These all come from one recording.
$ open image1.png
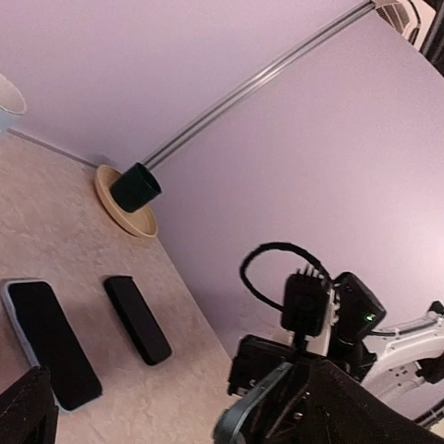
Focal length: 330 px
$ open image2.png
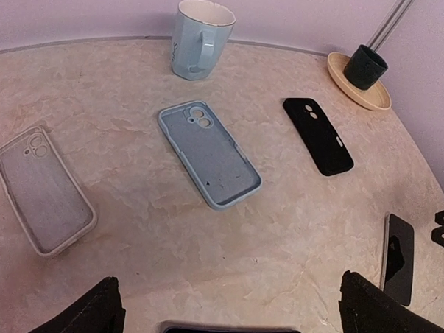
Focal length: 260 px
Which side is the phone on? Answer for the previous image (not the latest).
left
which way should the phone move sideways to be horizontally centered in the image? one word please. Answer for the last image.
left
